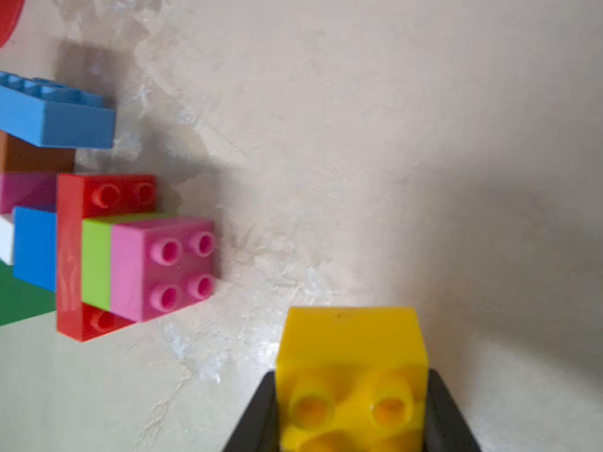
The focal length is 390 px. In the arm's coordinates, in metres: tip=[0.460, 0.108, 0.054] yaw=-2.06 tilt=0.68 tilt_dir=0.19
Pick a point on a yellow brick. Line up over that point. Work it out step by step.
Yellow brick: at (350, 362)
Where the gripper would land: (356, 399)
Error right in the image: about 0.008 m
Error up in the image: about 0.015 m
Image right, in the arm's axes = (cos(yaw), sin(yaw)) = (cos(-2.06), sin(-2.06)) = (-0.470, -0.883)
Image up, in the arm's axes = (-sin(yaw), cos(yaw)) = (0.883, -0.470)
Move = error right * image right + error up * image up = 0.008 * (-0.470, -0.883) + 0.015 * (0.883, -0.470) = (0.009, -0.014) m
Goal = tip + move = (0.460, 0.108) + (0.009, -0.014) = (0.469, 0.094) m
Length of the move = sqrt(0.009^2 + (-0.014)^2) = 0.017 m
Lined up already (within 0.02 m)? 0.017 < 0.02, so yes
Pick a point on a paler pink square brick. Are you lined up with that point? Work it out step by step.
Paler pink square brick: at (163, 252)
Where the gripper would land: (356, 399)
Error right in the image: about -0.087 m
Error up in the image: about 0.026 m
Image right, in the arm's axes = (cos(yaw), sin(yaw)) = (cos(-2.06), sin(-2.06)) = (-0.470, -0.883)
Image up, in the arm's axes = (-sin(yaw), cos(yaw)) = (0.883, -0.470)
Move = error right * image right + error up * image up = -0.087 * (-0.470, -0.883) + 0.026 * (0.883, -0.470) = (0.064, 0.065) m
Goal = tip + move = (0.460, 0.108) + (0.064, 0.065) = (0.524, 0.173) m
Length of the move = sqrt(0.064^2 + 0.065^2) = 0.091 m
Lined up (within 0.02 m)? 0.091 >= 0.02, so no
